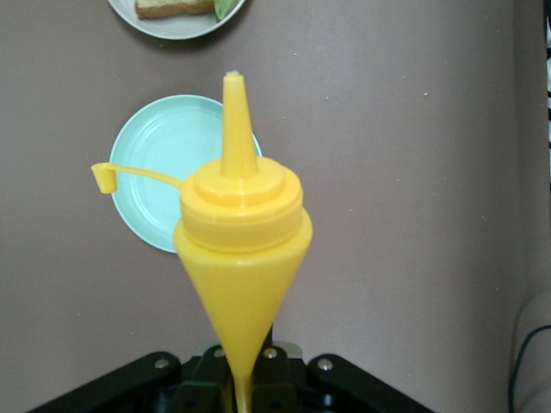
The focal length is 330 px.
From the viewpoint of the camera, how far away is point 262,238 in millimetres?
92

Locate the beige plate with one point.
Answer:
[176, 26]

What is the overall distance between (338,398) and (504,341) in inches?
18.22

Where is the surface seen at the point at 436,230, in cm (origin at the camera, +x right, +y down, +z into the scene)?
(20.9, 2.9, 43.6)

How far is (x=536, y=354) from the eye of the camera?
440 millimetres

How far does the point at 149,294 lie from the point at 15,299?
0.636 ft

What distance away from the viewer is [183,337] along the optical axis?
45.9cm

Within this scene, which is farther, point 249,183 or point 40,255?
point 40,255

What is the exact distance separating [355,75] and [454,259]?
0.274 m

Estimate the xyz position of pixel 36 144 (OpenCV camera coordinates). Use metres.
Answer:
(-0.330, -0.087, 0.451)

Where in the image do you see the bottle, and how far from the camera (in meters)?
(239, 249), 0.092 meters

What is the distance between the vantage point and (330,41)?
0.427 metres

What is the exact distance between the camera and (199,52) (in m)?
0.434

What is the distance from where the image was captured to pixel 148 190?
441mm

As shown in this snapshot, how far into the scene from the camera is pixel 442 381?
1.471 ft

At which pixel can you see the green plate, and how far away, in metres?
[164,188], 0.441 metres

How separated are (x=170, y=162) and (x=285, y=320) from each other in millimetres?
262

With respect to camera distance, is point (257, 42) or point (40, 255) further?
point (40, 255)

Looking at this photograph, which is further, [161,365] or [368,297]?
[368,297]

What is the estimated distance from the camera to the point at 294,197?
0.323 feet
